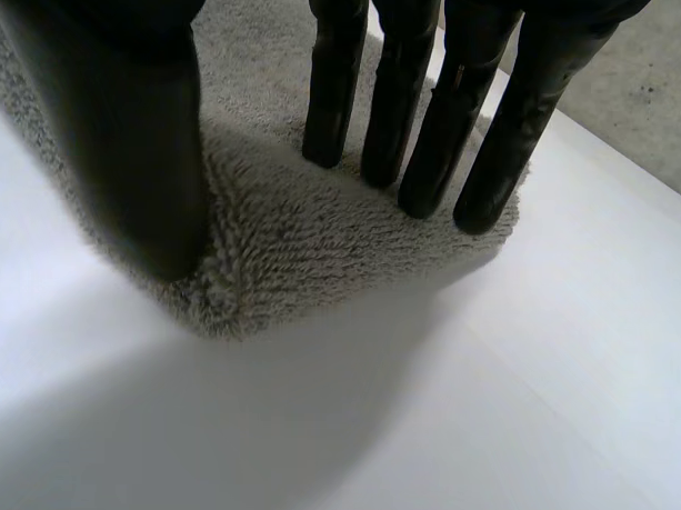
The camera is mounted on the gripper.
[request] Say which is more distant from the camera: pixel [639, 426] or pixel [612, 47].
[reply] pixel [612, 47]
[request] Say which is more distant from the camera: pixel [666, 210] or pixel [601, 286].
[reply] pixel [666, 210]
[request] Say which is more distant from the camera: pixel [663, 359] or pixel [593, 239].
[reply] pixel [593, 239]
